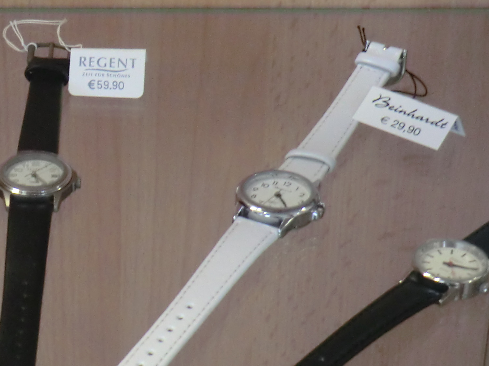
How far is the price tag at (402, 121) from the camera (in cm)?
59.8
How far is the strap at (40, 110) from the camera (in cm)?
58.2
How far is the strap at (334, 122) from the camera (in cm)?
56.8
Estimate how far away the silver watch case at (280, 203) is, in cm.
55.8
